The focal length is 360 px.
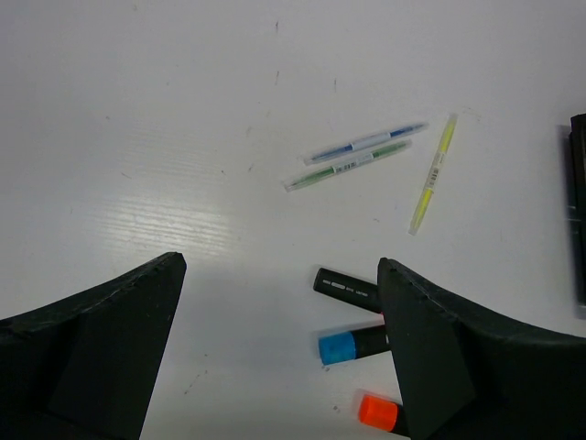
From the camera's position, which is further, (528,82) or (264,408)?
(528,82)

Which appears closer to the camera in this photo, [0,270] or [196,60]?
[0,270]

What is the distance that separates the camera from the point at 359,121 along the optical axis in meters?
0.392

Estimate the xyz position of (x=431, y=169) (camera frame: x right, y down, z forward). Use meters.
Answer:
(0.157, -0.062, 0.407)

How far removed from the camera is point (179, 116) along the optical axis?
350 mm

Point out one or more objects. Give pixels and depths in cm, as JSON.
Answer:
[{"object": "highlighters", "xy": [352, 345], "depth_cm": 35.0}]

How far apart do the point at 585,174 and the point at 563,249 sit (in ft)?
0.304

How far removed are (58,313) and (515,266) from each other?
463 mm

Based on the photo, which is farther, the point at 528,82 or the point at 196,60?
the point at 528,82

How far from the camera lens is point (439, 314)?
8.7cm

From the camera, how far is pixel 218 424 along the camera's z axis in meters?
0.331

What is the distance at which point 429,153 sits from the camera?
40.8 cm

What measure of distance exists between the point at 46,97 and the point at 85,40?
0.066 meters

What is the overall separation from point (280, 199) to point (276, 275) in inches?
3.00

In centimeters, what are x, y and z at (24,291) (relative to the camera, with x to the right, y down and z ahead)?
(-23.2, 5.9, 30.7)

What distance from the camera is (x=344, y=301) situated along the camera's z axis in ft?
1.183

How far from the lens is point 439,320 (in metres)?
0.086

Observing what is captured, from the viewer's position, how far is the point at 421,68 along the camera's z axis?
0.417 metres
